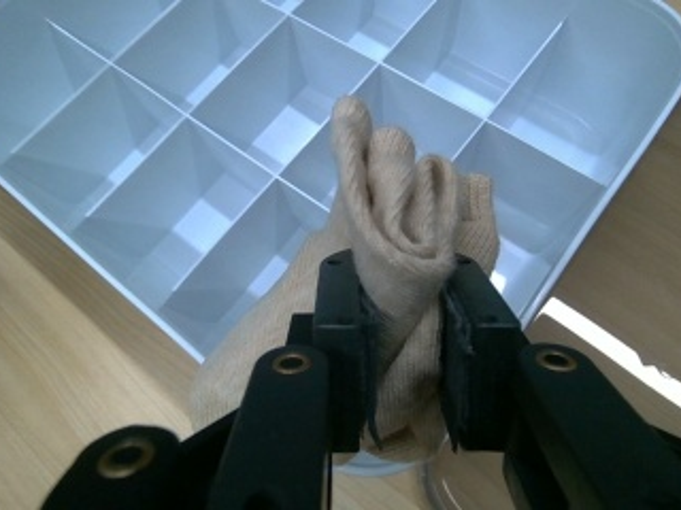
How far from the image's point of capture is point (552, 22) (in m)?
0.237

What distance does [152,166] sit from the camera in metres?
0.234

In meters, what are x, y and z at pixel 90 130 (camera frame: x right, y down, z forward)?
(-0.142, -0.071, 0.265)

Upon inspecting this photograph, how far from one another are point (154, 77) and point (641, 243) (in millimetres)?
292

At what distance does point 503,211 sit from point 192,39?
213 millimetres

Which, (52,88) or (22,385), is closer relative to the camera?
(22,385)

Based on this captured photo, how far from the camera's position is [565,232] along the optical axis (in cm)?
21.7

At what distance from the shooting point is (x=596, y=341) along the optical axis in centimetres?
22.5

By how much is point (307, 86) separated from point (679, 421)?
0.270 metres

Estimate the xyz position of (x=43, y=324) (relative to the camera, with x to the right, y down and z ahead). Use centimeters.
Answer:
(-17.0, 4.0, 26.9)

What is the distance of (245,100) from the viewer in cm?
26.5

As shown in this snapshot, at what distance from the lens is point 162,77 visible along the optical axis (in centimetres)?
28.4

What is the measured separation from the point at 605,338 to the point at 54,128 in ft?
0.998

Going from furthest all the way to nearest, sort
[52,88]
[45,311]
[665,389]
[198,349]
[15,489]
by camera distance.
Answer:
1. [52,88]
2. [45,311]
3. [15,489]
4. [665,389]
5. [198,349]

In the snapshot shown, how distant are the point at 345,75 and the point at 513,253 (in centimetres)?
13.4

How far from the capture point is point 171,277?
0.263 metres

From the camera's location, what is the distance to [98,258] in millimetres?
196

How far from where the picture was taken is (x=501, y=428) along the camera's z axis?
0.236 ft

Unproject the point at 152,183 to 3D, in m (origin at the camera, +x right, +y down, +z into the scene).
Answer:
(-0.097, -0.037, 0.241)

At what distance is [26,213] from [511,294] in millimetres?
296

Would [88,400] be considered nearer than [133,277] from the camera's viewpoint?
No

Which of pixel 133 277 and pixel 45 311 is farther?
pixel 45 311

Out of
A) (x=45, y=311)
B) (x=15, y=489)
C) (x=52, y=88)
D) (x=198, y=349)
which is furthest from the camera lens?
(x=52, y=88)
